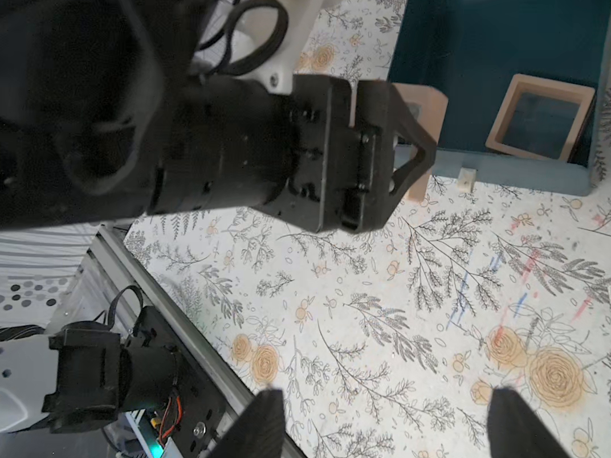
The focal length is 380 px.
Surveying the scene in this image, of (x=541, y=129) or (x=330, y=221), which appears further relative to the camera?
(x=541, y=129)

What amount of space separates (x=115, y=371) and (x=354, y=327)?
248mm

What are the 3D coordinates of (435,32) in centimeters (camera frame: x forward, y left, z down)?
(38.9, -14.4, -20.4)

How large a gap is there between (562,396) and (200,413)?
375 mm

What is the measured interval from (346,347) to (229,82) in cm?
28.7

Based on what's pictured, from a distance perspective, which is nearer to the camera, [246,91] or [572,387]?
[246,91]

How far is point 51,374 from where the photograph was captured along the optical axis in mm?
396

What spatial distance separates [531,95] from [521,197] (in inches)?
3.60

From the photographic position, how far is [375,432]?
1.151ft

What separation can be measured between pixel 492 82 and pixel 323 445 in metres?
0.36

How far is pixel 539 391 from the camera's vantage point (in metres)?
0.27

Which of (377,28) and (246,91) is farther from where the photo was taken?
(377,28)

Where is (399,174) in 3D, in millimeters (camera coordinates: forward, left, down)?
(208, -54, -29)

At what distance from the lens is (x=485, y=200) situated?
32.4 centimetres

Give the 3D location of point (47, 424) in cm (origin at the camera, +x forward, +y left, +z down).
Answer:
(42.1, 22.5, 16.2)

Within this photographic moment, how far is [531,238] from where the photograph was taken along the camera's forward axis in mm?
293

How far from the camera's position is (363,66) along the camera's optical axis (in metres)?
0.45

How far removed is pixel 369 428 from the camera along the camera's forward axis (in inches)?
13.97

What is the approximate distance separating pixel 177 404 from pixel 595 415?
1.407ft

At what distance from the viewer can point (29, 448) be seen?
695 mm

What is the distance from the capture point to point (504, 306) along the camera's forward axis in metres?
0.30

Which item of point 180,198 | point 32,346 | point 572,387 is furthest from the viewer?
point 32,346

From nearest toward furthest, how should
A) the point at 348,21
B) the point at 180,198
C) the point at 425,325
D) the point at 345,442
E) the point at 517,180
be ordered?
the point at 180,198 → the point at 517,180 → the point at 425,325 → the point at 345,442 → the point at 348,21
